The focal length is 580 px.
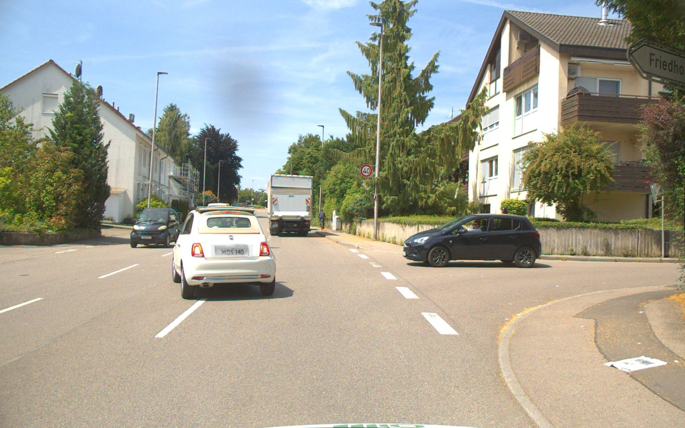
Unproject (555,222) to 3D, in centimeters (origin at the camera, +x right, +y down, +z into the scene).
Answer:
(837, 46, 2326)

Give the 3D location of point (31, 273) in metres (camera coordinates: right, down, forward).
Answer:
(-7.56, 1.42, 13.77)

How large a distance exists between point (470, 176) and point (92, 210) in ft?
73.3

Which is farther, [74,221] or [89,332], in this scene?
[74,221]

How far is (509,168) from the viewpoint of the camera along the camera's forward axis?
3085 centimetres

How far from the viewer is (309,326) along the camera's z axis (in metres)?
7.64

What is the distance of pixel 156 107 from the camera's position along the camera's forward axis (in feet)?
122

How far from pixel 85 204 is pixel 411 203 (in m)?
15.8

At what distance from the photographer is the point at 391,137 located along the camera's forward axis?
104 feet

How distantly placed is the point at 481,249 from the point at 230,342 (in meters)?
11.1

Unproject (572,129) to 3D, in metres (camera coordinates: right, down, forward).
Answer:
(10.19, -3.49, 26.11)

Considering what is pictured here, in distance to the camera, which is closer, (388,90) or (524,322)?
(524,322)

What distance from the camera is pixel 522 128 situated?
29595 mm

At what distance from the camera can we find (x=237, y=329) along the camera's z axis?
7462mm

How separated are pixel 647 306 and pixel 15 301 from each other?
10.1 m

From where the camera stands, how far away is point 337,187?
41.8 m

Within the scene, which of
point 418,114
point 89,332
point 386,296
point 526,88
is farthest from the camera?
point 418,114

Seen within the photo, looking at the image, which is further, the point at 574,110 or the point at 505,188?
the point at 505,188

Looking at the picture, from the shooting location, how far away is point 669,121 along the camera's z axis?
27.8ft

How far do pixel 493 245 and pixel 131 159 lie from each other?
3319 centimetres

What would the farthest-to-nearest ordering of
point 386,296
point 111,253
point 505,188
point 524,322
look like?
point 505,188
point 111,253
point 386,296
point 524,322

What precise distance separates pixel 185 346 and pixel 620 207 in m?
23.9

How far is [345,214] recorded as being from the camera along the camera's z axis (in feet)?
133
